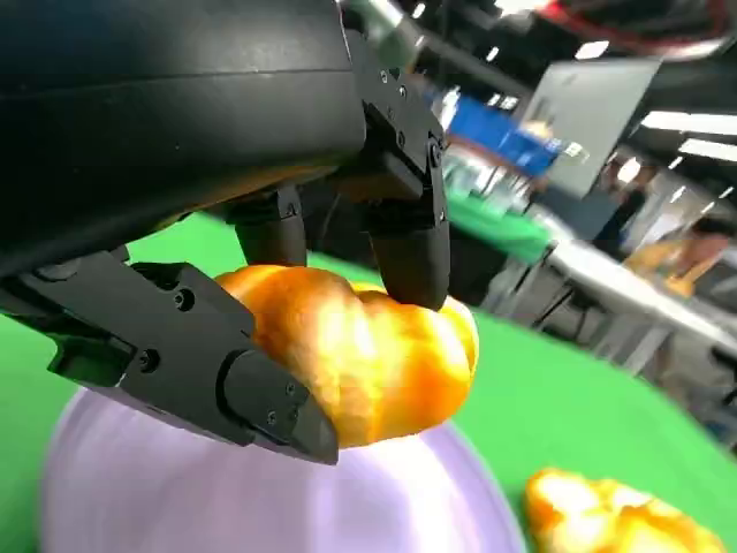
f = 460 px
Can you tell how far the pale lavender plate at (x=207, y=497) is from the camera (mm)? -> About 182 mm.
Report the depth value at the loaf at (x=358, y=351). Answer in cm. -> That's 12.8 cm.
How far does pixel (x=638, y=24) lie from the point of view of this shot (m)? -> It's 4.872 m away.
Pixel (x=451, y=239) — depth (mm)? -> About 906 mm from the camera.
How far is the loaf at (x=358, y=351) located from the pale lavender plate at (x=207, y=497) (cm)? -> Just about 10.7 cm.
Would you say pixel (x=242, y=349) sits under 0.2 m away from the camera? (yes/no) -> yes
